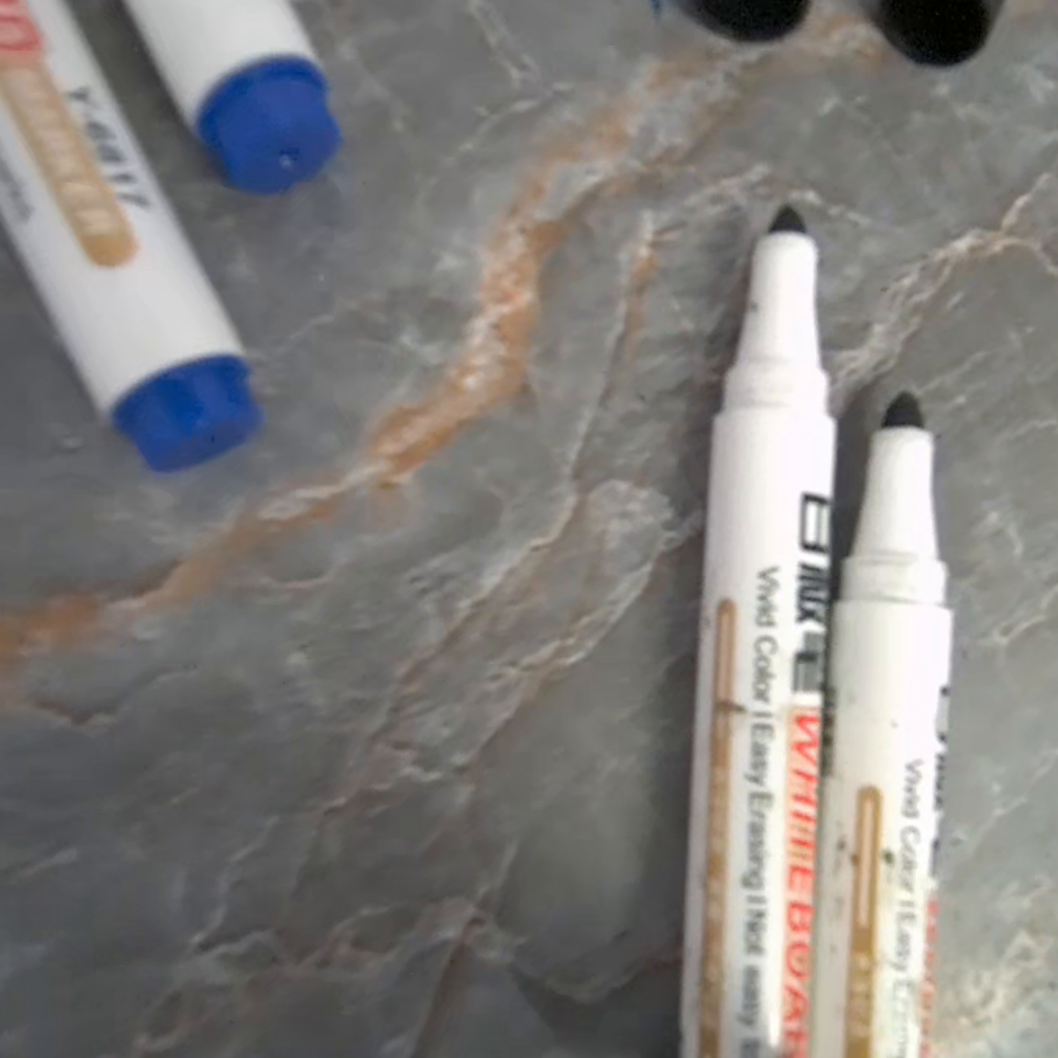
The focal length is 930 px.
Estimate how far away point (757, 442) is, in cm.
10.0
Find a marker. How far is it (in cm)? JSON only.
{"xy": [756, 775], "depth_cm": 10.0}
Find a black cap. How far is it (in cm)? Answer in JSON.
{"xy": [939, 28], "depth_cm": 11.7}
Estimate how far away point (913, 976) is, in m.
0.101
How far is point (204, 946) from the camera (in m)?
0.097
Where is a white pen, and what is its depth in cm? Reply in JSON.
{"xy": [893, 622], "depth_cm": 10.3}
